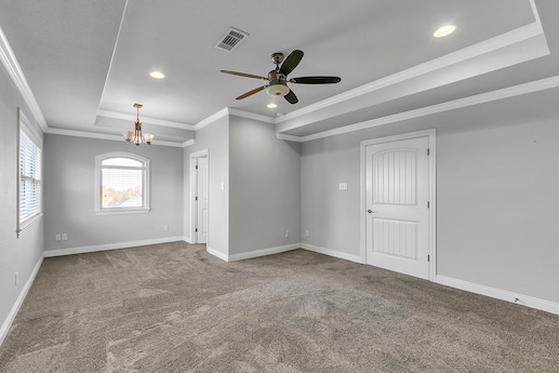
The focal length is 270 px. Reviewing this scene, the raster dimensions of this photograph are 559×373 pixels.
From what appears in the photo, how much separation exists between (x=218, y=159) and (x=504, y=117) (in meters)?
4.06

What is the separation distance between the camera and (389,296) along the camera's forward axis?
3.43 meters

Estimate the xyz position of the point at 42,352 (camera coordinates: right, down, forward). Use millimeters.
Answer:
(-1895, 1329, 1987)

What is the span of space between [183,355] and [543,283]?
374 centimetres

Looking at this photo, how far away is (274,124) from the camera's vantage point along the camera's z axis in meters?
5.40

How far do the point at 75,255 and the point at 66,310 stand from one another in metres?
2.75

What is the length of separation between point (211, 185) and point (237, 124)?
1.29 metres

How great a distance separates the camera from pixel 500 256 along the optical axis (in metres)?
3.48

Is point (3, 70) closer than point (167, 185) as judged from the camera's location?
Yes

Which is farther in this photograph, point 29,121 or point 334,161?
point 334,161

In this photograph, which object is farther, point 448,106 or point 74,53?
point 448,106

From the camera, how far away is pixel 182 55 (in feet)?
9.06

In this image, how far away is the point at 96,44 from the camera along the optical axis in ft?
6.76

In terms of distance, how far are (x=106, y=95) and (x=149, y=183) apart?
2562 millimetres

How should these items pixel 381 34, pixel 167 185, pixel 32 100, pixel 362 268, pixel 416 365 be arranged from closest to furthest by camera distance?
pixel 416 365
pixel 381 34
pixel 32 100
pixel 362 268
pixel 167 185

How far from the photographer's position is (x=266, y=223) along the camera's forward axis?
5.26 meters

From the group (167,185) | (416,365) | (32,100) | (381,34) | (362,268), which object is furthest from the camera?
(167,185)

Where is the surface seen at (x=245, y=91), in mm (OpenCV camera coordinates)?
(-505, -1367, 3870)

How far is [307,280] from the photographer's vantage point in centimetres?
391

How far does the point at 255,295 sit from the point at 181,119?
3698 mm

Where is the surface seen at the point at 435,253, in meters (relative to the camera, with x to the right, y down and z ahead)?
(2.12, 0.93, 3.99)

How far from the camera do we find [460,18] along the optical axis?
2405 mm

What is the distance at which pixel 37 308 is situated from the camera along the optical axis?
2704 millimetres
